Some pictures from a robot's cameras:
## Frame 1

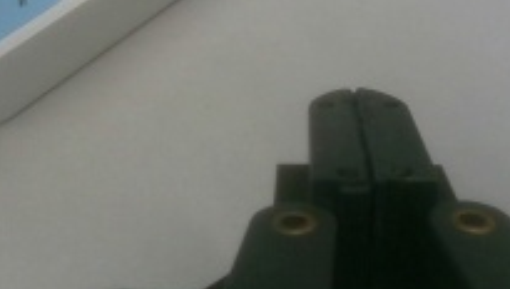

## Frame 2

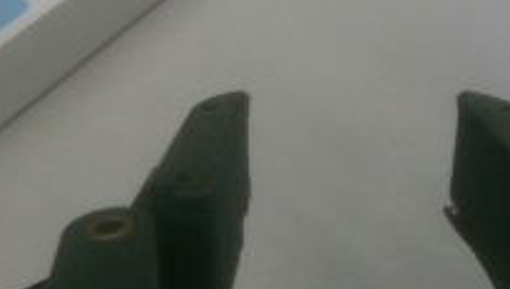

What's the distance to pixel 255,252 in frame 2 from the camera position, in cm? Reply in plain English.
Maybe 15.7cm.
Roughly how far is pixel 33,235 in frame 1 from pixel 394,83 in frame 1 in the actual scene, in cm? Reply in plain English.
Approximately 13.3cm.
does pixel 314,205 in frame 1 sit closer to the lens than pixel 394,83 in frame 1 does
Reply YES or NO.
YES
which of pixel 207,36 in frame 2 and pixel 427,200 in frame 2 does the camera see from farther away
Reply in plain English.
That's pixel 207,36 in frame 2.
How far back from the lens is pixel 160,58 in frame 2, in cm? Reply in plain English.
19.6cm.
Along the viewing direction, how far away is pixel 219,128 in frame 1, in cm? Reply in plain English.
Estimated at 19.2cm.
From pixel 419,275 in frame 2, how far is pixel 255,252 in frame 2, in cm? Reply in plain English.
About 4.6cm, straight-line.
